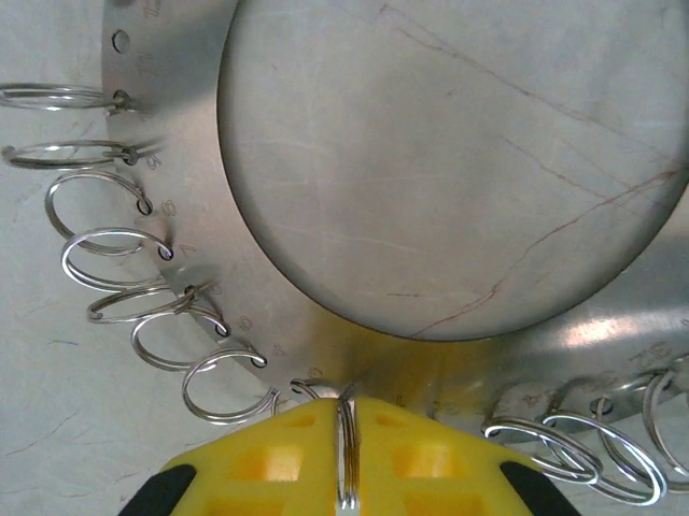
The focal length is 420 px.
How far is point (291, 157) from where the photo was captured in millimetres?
89

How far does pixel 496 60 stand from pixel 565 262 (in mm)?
41

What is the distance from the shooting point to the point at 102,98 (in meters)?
0.094

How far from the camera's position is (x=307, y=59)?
0.082m

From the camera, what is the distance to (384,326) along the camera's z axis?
0.316 ft

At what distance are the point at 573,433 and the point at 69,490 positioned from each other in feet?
0.520

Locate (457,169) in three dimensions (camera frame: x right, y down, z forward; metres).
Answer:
(0.023, -0.018, 0.082)

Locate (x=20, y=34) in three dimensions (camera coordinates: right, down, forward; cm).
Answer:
(-7.2, -5.1, 9.4)

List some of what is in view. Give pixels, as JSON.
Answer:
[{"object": "keyring", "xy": [121, 101]}]

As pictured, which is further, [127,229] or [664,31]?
[127,229]

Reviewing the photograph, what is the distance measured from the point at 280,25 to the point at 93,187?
0.060 m

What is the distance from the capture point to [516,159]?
0.260 ft

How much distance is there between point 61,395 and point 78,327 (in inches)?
1.09

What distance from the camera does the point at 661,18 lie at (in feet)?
0.222

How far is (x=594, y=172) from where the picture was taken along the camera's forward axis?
7.7 centimetres

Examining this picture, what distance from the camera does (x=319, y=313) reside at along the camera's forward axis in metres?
0.097

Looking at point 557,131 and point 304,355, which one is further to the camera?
point 304,355
